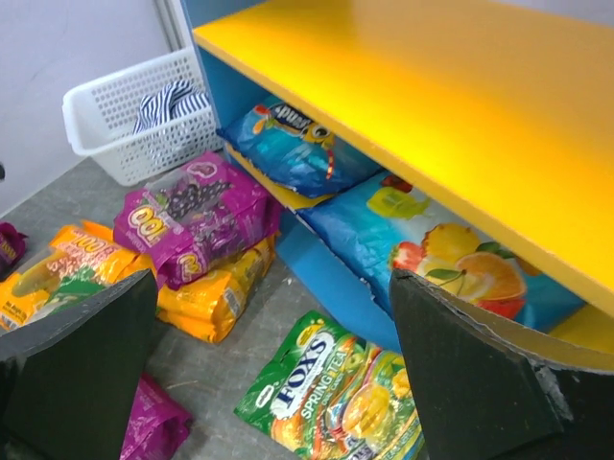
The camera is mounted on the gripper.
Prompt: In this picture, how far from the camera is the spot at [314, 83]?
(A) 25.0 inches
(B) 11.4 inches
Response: B

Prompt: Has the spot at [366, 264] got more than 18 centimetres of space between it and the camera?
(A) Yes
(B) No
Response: A

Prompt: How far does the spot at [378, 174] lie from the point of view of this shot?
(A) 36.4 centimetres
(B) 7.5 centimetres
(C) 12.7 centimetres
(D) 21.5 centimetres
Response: A

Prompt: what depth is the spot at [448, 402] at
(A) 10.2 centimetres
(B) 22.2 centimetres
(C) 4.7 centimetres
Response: A

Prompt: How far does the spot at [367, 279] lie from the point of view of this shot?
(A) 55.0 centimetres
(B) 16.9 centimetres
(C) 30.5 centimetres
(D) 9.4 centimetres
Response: C

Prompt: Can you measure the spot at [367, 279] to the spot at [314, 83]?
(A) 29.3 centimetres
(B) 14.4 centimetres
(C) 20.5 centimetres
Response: B

